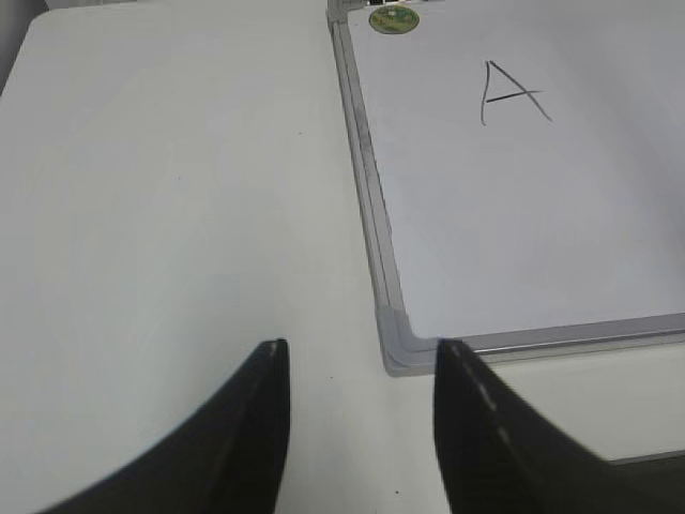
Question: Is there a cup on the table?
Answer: No, there is no cup on the table.

Question: From this vantage point, how far off is the spot at pixel (x=389, y=233) (mm)?
Answer: 416

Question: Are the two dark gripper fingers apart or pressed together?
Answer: The two dark fingers are apart, with a gap between them.

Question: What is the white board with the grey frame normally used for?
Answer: Writing and drawing with markers

Question: Looking at this photo, what's the depth of the board located at (x=471, y=214) (mm)?
Answer: 425

